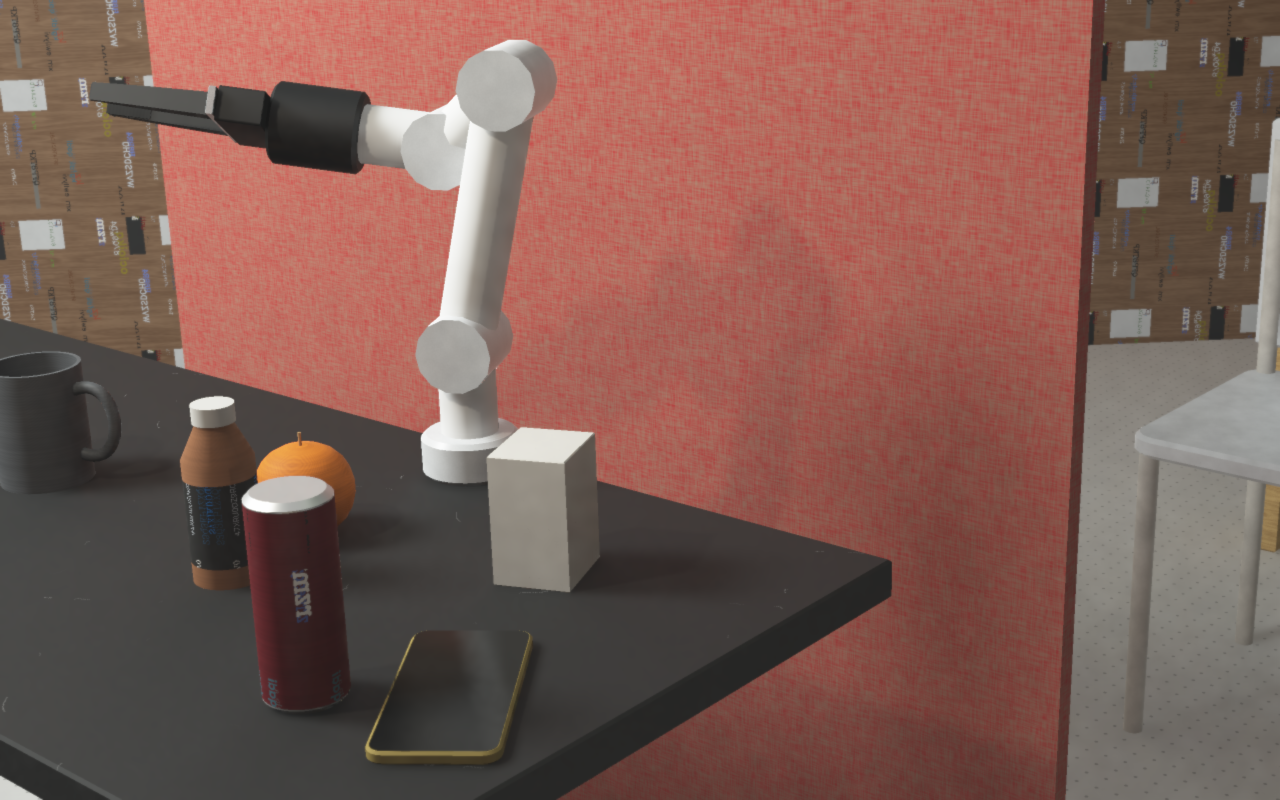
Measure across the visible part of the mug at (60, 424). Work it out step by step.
Real span ~ 11.8 cm
Endpoints: (60, 490), (61, 352)
Apparent span = sqrt((61 - 60)**2 + (490 - 352)**2) = 138 px
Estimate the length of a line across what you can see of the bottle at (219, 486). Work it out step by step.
Real span ~ 13.4 cm
Endpoints: (210, 397), (231, 588)
Apparent span = sqrt((231 - 210)**2 + (588 - 397)**2) = 192 px
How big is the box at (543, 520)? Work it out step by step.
Real span ~ 11.1 cm
Endpoints: (540, 429), (546, 589)
Apparent span = sqrt((546 - 540)**2 + (589 - 429)**2) = 160 px
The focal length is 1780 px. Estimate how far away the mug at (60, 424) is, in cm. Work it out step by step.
Distance from the camera = focal length * real span / apparent span = 1780 * 11.8 / 138 = 152.2 cm
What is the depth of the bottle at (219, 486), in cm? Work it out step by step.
Distance from the camera = focal length * real span / apparent span = 1780 * 13.4 / 192 = 124.2 cm
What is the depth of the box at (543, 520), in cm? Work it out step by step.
Distance from the camera = focal length * real span / apparent span = 1780 * 11.1 / 160 = 123.5 cm
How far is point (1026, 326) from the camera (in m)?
1.421
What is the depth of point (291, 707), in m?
1.050
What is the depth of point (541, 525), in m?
1.204
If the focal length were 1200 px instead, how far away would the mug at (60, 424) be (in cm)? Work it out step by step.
Distance from the camera = focal length * real span / apparent span = 1200 * 11.8 / 138 = 102.6 cm
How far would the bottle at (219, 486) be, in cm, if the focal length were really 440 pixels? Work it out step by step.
Distance from the camera = focal length * real span / apparent span = 440 * 13.4 / 192 = 30.7 cm
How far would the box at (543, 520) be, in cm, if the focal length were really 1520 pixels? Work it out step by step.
Distance from the camera = focal length * real span / apparent span = 1520 * 11.1 / 160 = 105.5 cm
